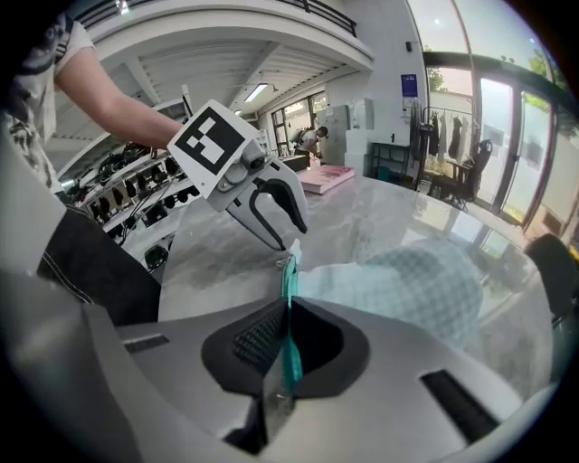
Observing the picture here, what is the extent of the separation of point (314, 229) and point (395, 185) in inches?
14.30

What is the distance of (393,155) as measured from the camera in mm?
2124

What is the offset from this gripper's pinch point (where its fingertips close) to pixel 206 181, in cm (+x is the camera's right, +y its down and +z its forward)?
(-7.4, -10.0, 1.2)

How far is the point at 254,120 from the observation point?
5.02 m

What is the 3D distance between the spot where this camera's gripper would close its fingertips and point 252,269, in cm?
11.3

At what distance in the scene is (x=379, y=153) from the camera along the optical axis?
2342mm

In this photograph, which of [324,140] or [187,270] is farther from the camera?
[324,140]

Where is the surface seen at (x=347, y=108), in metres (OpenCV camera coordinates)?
(1.222, -2.525, 2.173)

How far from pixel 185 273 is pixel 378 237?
0.36 meters

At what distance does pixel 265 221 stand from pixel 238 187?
0.184ft

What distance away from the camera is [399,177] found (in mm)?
2212

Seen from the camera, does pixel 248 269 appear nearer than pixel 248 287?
No

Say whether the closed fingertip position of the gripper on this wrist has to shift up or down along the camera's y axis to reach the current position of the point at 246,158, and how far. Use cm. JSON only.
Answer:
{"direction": "up", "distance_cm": 12.9}

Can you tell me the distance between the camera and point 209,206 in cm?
47.6

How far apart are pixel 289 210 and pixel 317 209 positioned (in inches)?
5.42

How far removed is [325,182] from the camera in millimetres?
390

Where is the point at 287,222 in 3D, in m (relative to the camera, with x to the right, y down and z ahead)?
(-0.005, -0.014, 0.300)

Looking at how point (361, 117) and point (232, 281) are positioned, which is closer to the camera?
point (232, 281)

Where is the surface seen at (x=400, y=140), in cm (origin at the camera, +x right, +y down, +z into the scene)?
(214.2, -170.1, 192.8)

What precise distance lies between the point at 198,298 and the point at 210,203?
14.4 cm

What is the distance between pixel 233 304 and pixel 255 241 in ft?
0.41

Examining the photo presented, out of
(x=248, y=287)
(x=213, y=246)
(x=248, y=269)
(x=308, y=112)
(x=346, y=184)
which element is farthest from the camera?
(x=308, y=112)

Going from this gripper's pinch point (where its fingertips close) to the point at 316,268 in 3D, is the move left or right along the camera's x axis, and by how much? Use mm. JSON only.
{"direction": "right", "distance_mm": 46}

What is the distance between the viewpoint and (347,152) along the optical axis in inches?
102.68

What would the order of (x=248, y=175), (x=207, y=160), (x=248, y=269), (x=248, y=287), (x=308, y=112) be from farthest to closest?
(x=308, y=112) → (x=248, y=269) → (x=248, y=287) → (x=248, y=175) → (x=207, y=160)

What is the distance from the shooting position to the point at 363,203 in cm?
31.5

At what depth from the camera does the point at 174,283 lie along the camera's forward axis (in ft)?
0.64
